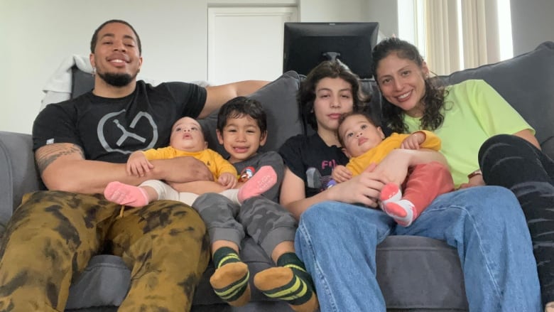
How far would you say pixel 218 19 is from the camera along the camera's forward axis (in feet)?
16.0

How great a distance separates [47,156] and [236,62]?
3.42 m

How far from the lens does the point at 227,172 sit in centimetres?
165

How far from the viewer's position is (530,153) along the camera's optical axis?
119cm

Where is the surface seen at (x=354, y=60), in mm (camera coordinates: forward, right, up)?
(2566, 410, 506)

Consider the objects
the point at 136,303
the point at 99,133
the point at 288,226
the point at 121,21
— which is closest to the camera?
the point at 136,303

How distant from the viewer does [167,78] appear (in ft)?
15.5

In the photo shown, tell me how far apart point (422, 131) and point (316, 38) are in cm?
116

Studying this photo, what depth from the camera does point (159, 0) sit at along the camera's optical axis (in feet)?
15.6

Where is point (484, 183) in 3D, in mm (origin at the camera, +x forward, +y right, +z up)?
(1427, 609, -81)

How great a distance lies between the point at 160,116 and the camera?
1853 mm

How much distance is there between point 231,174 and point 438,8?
2.49 metres

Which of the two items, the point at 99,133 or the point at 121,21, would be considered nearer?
the point at 99,133

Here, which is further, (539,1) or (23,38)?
(23,38)

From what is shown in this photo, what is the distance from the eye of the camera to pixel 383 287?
1.17 metres

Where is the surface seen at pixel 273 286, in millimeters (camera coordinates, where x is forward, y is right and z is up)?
(1016, -8, -273)

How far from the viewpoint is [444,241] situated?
3.92 feet

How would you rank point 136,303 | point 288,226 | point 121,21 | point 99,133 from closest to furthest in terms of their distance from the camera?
point 136,303 → point 288,226 → point 99,133 → point 121,21

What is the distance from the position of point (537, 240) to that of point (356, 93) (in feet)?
3.01

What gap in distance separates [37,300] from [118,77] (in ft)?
3.55

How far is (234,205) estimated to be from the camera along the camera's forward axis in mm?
1436

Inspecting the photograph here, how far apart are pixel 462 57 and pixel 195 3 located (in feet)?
9.01

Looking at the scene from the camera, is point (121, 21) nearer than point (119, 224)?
No
